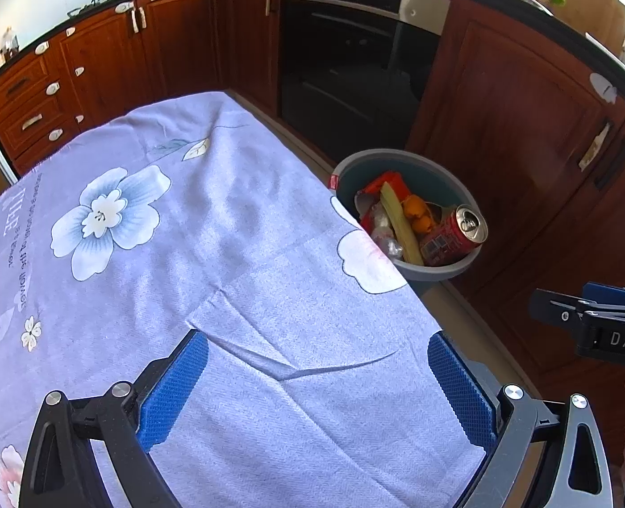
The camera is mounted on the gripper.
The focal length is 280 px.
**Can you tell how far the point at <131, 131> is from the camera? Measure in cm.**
roughly 32.3 centimetres

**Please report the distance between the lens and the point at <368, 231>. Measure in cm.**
roughly 39.5 centimetres

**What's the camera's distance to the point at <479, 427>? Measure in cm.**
roughly 6.0 centimetres

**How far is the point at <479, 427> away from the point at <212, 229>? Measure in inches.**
roughly 9.3 inches

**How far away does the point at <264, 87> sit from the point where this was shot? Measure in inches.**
roughly 38.2 inches

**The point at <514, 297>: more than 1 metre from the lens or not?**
no

